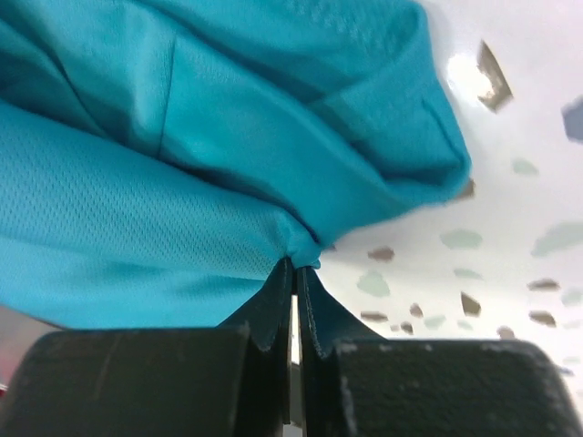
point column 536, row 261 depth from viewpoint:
13.3 cm
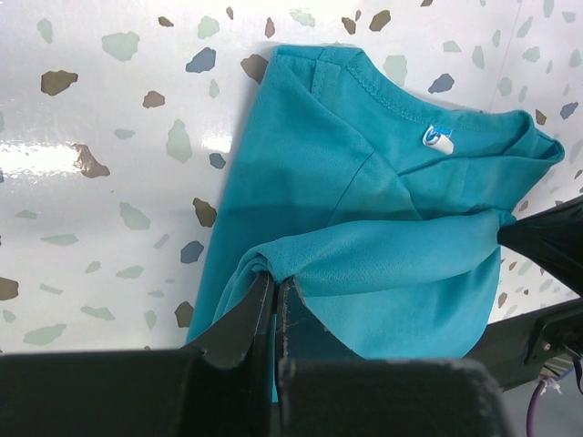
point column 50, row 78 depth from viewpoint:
14.8 cm
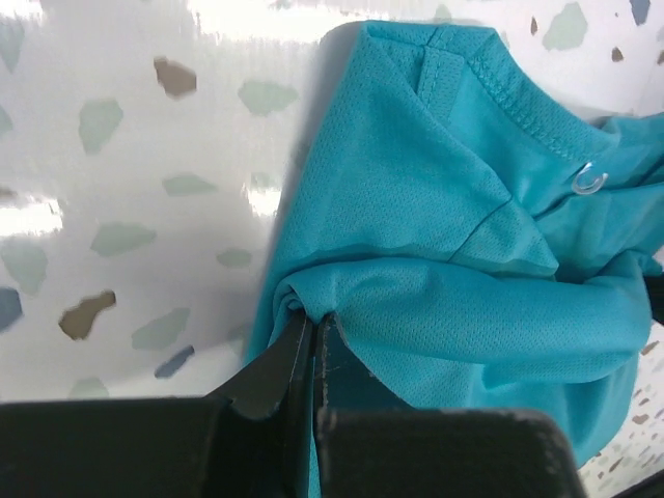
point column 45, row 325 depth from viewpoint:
11.8 cm
